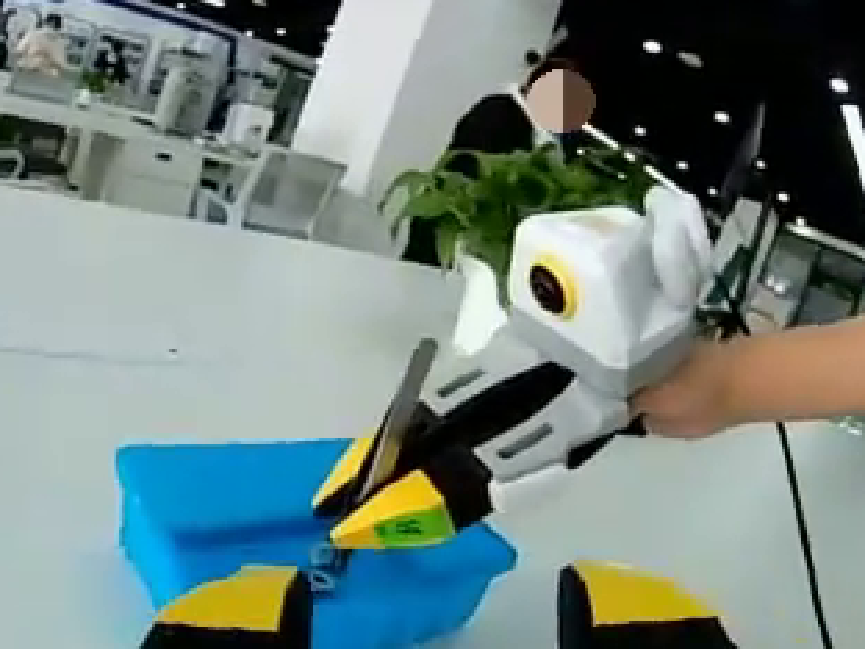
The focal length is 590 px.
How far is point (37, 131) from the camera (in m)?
2.905
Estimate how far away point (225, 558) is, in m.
0.261
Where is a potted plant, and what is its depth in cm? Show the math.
Position in the image: (469, 195)
Edge pixels: (443, 258), (631, 157)
Apparent size = sqrt((631 - 443)**2 + (258 - 157)**2) = 213 px
True size ~ 29.0 cm
Distance from the camera = focal length * true size / apparent size = 590 * 29.0 / 213 = 80.3 cm
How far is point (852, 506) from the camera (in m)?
0.689
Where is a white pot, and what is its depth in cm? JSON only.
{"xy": [478, 289], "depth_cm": 80.3}
